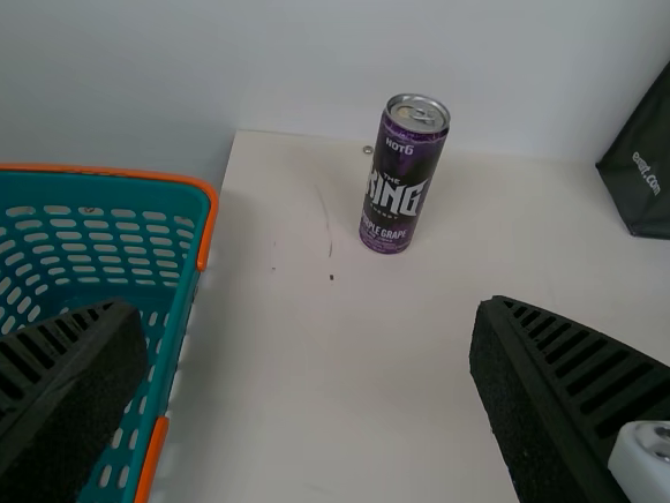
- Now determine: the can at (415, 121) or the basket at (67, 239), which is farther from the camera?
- The basket
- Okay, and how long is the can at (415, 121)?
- Roughly 154 mm
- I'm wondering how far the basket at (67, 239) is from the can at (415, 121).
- Roughly 401 mm
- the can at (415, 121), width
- Roughly 52 mm
